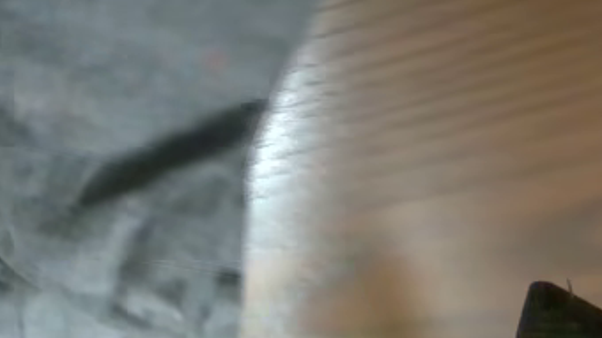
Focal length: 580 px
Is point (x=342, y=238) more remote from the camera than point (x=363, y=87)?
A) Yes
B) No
A
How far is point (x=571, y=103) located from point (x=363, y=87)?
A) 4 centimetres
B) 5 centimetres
B
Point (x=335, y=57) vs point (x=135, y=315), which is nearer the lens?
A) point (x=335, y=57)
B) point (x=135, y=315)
A
